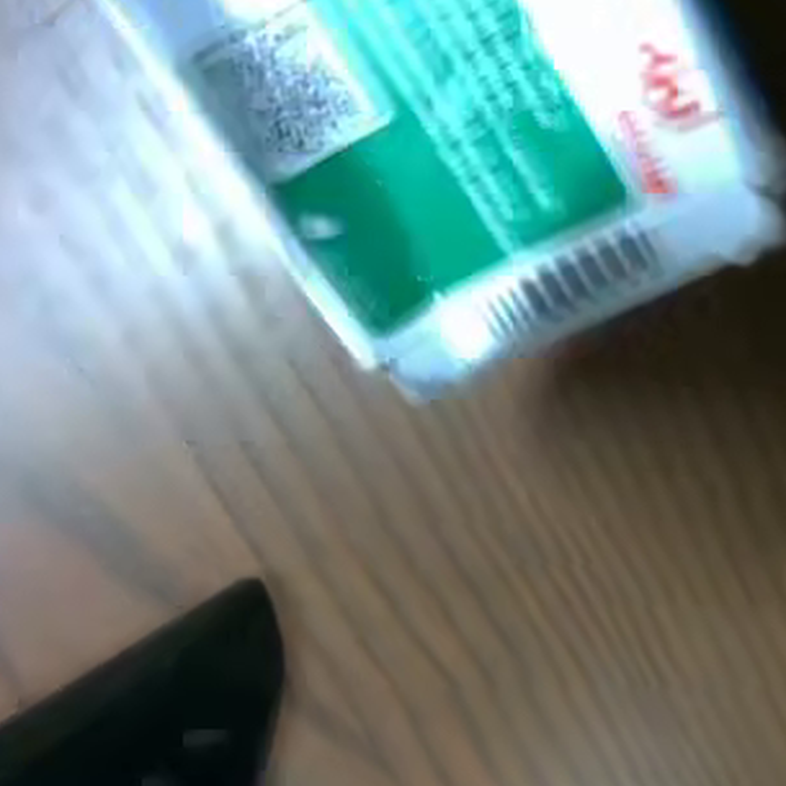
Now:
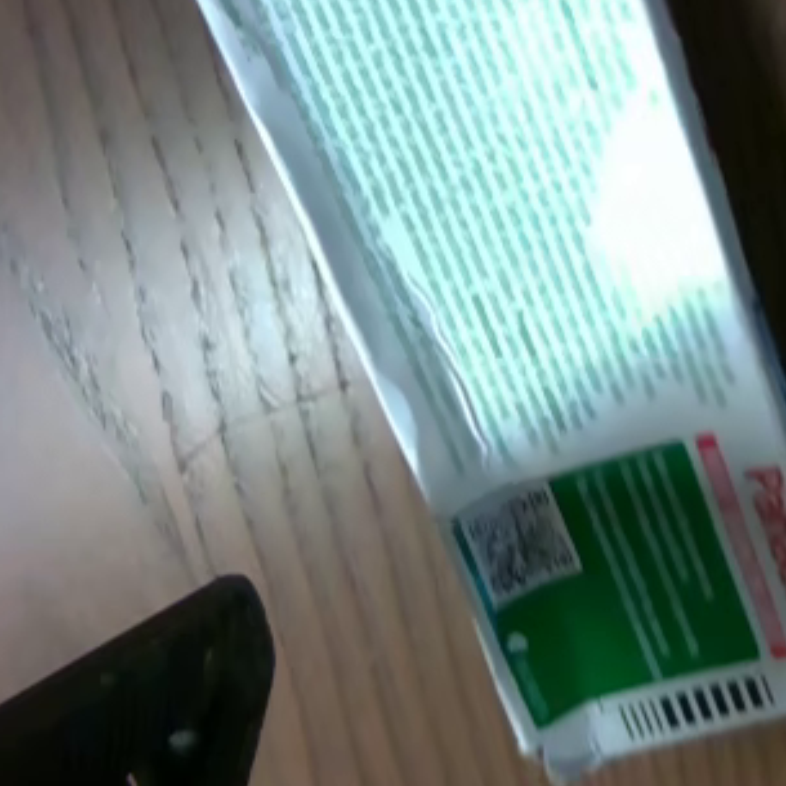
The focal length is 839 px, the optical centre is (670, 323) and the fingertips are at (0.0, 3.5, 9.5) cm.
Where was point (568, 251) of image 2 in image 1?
out of view
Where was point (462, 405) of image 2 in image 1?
out of view
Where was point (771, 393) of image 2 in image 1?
out of view
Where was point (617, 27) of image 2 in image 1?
out of view
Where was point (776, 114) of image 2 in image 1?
out of view
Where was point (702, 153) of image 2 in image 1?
out of view
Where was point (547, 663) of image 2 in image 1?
[368, 250]
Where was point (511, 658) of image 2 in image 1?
[310, 246]
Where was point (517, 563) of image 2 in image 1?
[287, 121]
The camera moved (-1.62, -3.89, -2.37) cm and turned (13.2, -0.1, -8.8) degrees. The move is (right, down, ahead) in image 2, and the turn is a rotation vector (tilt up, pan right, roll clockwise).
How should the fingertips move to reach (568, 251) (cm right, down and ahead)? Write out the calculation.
Same point in image 1: out of view, so can't triangulate
Estimated depth ≈ 10.3 cm
Right of the camera = (x - centre x) × depth / focal length = (568 - 670) × 10.3 / 839 = -1.3 cm
Down from the camera = (y - centre y) × depth / focal length = (251 - 323) × 10.3 / 839 = -0.9 cm
From the fingertips = (right, down, depth) - fingertips = (-1.3, -0.9, 10.3) - (0.0, 3.5, 9.5) = (-1.3, -4.4, 0.8) cm
Is that point where the fingertips would close? no
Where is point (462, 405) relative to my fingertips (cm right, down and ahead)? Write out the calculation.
Same point in image 1: out of view, so can't triangulate
Estimated depth ≈ 10.9 cm
Right of the camera = (x - centre x) × depth / focal length = (462 - 670) × 10.9 / 839 = -2.7 cm
Down from the camera = (y - centre y) × depth / focal length = (405 - 323) × 10.9 / 839 = 1.1 cm
From the fingertips = (right, down, depth) - fingertips = (-2.7, 1.1, 10.9) - (0.0, 3.5, 9.5) = (-2.7, -2.4, 1.4) cm
Is that point where the fingertips would close? no
